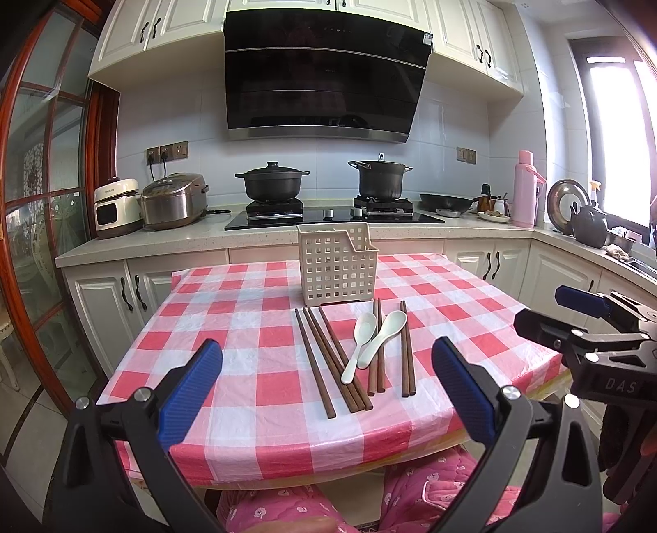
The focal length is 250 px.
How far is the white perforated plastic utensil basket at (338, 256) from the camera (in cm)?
48.0
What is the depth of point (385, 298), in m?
0.53
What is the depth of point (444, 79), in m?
1.08
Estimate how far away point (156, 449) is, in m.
0.04
